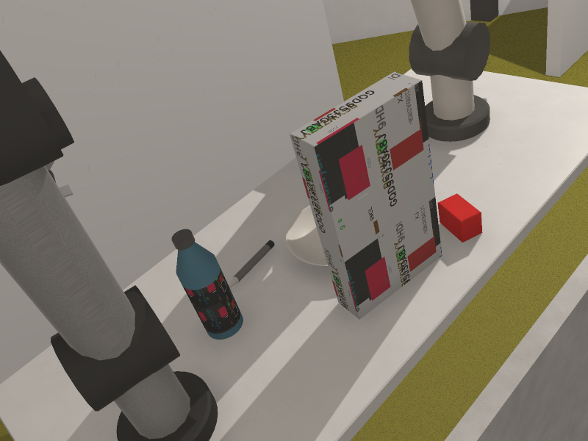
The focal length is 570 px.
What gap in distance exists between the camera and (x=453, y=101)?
1.115m

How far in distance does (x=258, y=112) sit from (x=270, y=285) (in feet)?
2.377

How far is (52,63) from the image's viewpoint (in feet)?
3.749

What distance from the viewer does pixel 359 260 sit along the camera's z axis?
0.796m

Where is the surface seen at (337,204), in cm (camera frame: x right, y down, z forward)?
(5.6, -2.0, 72.5)

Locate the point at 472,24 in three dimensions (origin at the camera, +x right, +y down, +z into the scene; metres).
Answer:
(0.323, -0.355, 1.029)

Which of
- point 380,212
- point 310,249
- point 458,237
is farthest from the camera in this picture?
point 310,249

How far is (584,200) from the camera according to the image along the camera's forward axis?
2158 millimetres

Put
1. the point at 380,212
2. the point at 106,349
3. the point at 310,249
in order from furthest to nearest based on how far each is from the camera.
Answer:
the point at 310,249 > the point at 380,212 > the point at 106,349

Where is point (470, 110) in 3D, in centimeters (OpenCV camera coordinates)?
(35.2, -22.0, 113.6)

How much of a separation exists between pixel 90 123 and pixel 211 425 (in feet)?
2.486

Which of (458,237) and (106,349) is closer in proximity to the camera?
(106,349)

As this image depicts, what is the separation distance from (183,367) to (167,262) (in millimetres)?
260

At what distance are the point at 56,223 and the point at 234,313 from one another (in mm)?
416

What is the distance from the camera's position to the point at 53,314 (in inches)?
22.27

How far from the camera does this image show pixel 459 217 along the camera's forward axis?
90.3 centimetres

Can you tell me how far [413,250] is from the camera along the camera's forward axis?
86.0 centimetres

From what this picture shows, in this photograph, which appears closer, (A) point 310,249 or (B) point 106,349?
(B) point 106,349

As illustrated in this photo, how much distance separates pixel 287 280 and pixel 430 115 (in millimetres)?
484

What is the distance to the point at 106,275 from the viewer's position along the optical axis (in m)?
0.586

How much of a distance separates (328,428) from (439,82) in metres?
0.693

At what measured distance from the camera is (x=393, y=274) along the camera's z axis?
0.856m
